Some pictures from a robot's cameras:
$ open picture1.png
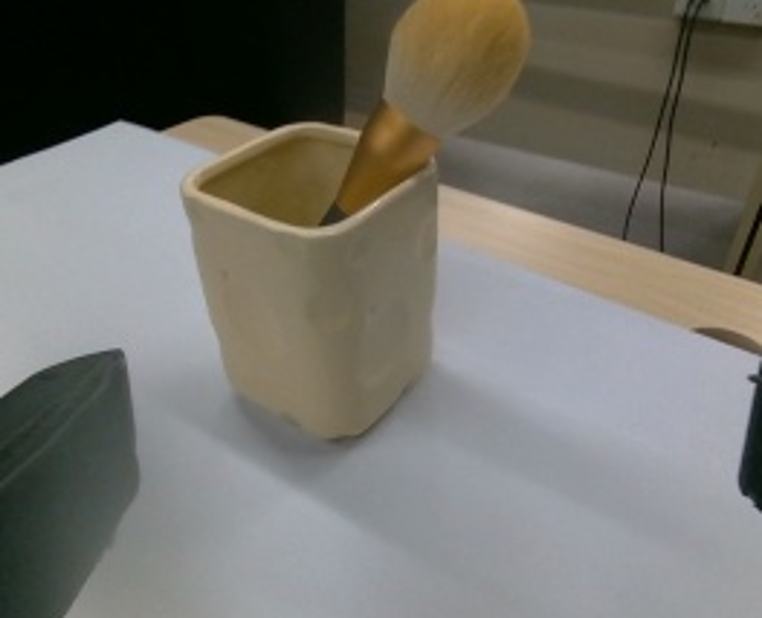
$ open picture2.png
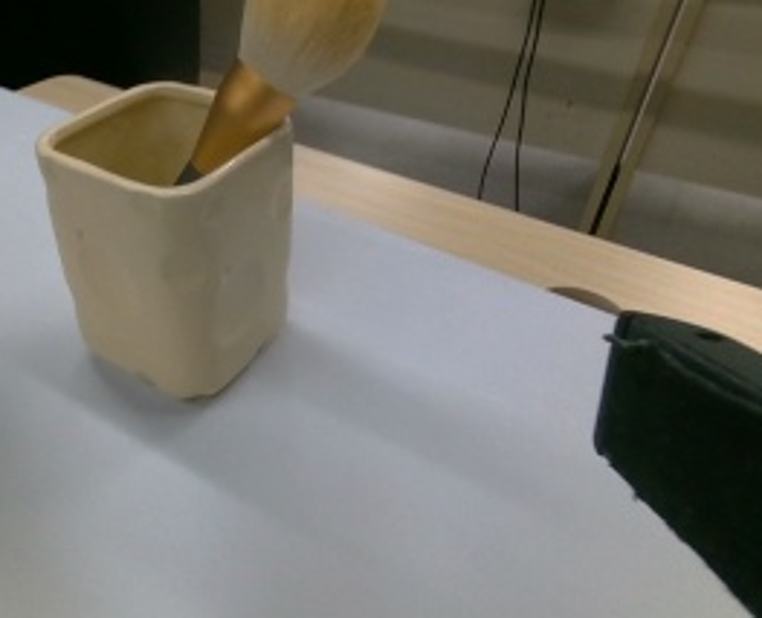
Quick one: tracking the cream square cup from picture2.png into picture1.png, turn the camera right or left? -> Right.
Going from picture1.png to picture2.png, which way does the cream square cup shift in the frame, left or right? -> Left.
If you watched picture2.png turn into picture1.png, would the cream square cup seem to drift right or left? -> Right.
